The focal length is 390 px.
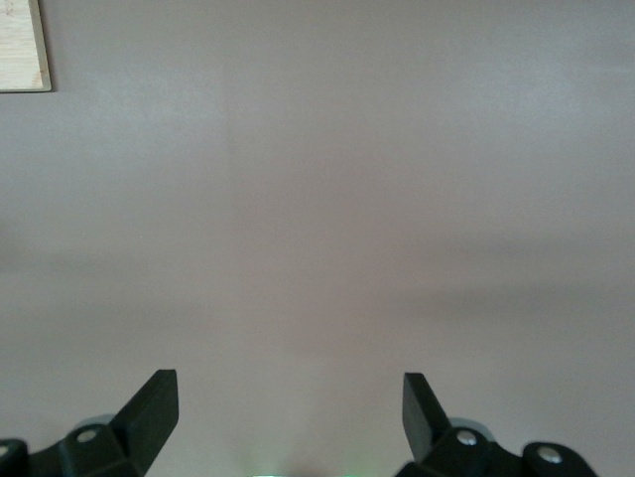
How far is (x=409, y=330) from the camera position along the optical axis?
22.87 inches

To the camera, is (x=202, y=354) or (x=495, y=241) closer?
(x=495, y=241)

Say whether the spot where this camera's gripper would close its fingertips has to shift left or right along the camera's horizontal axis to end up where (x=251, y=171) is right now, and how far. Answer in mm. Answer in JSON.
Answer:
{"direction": "left", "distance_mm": 85}

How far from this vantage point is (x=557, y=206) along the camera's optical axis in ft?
1.75

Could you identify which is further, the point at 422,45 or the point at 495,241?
the point at 495,241

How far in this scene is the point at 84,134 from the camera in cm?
53.2

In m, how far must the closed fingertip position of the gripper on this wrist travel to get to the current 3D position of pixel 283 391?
0.48

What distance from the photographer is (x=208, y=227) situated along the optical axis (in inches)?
21.88

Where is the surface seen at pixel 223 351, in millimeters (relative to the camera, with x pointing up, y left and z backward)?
(-173, 150, -597)

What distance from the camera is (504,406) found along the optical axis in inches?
23.78

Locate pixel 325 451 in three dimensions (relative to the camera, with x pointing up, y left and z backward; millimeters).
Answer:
(-350, -10, -631)

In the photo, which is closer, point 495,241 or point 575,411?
point 495,241

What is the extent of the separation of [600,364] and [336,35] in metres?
0.62

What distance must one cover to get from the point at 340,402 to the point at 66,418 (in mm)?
456

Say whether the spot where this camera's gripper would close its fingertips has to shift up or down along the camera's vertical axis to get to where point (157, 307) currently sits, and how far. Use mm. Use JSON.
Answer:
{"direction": "down", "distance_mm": 43}

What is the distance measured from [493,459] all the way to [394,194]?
1.506 feet

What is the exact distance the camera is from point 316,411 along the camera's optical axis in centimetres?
61.5

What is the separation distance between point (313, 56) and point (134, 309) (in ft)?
1.48

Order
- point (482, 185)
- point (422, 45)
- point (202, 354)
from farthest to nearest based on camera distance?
1. point (202, 354)
2. point (482, 185)
3. point (422, 45)

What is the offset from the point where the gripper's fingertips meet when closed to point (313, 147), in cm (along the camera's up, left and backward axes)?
(18.6, -0.1, -36.4)

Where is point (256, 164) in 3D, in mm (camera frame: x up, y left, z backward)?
(105, 88, -535)

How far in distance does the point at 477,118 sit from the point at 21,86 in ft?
2.02

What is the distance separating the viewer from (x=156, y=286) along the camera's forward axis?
578mm

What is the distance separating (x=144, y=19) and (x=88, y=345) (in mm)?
486

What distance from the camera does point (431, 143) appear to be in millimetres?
522

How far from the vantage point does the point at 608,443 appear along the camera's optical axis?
24.11 inches

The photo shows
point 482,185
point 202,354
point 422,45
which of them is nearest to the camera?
point 422,45
